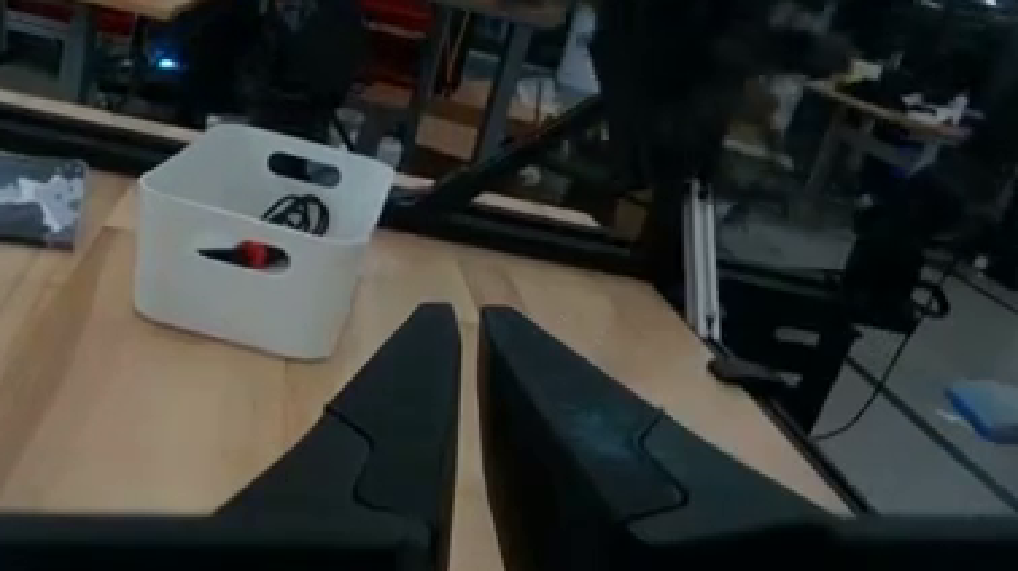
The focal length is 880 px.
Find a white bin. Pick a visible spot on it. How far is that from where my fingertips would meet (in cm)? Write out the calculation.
Where the fingertips would meet: at (480, 353), depth: about 11.0 cm
White bin: at (276, 311), depth: about 51.9 cm
Ahead = object depth - fingertip depth = 51.9 - 11.0 = 40.9 cm
Right of the fingertips: about -8.3 cm
Down from the fingertips: about 4.6 cm
Distance = sqrt(ahead^2 + right^2 + down^2) = sqrt(40.9^2 + (-8.3)^2 + 4.6^2) = 42.0 cm
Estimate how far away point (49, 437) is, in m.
0.397
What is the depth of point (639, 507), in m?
0.060
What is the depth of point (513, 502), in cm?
8.7
